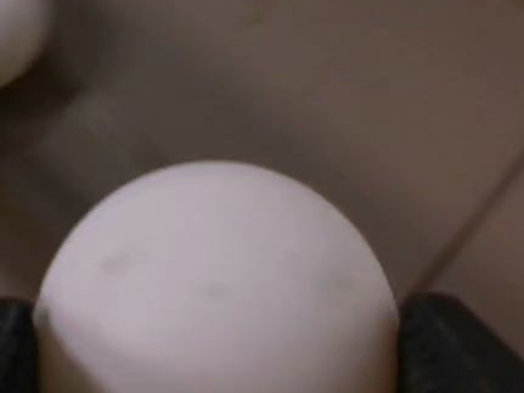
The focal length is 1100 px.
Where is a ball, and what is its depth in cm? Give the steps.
Pixel: (218, 314)
Edge pixels: (39, 337), (395, 337)
Size in the image = 395 - 39 = 356 px
Actual size ≈ 3.5 cm
Depth = focal length × actual size / size in the image = 1100 × 3.5 / 356 = 10.8 cm
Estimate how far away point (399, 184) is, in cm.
29.4
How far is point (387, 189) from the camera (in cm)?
29.4
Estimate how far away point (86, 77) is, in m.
0.313
